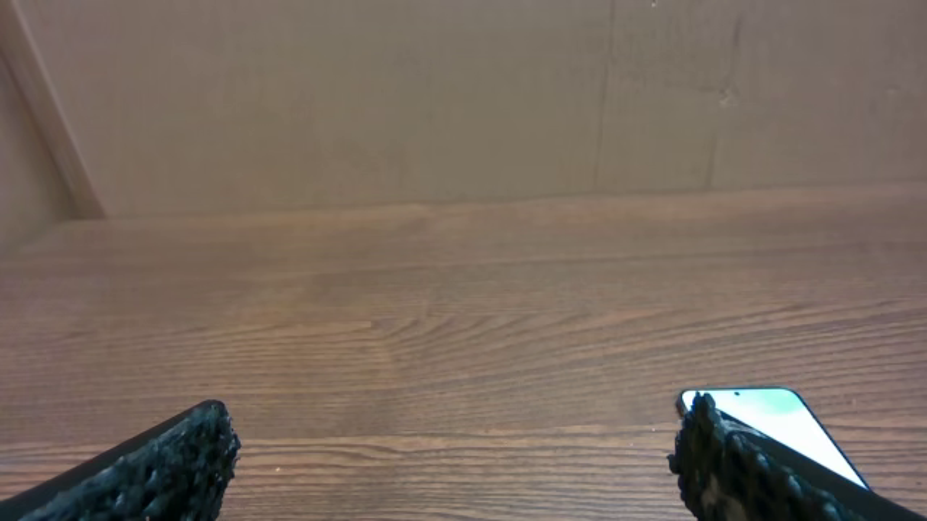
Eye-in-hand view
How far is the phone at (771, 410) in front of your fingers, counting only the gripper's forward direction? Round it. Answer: about 6 inches
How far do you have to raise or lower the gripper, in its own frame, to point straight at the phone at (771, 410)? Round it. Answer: down: 5 inches
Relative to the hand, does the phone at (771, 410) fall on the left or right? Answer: right
